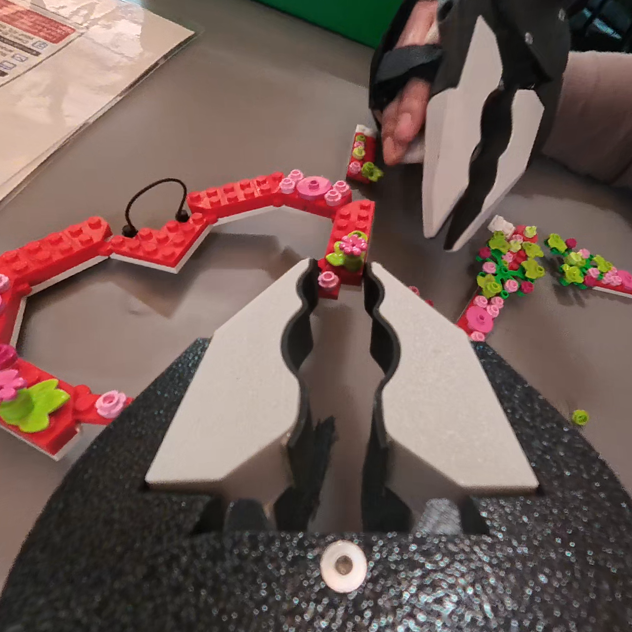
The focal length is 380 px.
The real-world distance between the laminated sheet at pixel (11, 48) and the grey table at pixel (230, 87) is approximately 5 inches.
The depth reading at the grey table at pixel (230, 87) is 10 inches.
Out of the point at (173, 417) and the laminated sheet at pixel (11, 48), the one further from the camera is the laminated sheet at pixel (11, 48).
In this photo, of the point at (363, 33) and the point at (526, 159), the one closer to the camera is the point at (526, 159).
